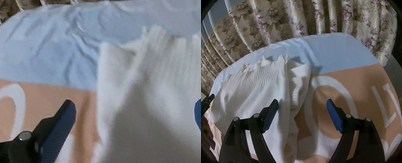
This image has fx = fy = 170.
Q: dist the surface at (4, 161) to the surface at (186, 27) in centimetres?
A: ~28.7 centimeters
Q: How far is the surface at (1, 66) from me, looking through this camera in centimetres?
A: ~30.1 centimeters
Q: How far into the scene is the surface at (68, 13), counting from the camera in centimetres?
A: ~35.1 centimeters
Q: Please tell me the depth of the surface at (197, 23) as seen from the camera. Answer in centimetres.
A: ~24.7 centimeters
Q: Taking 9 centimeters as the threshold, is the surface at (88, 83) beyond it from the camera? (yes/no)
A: yes
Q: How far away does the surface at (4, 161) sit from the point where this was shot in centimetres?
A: ~7.1 centimeters
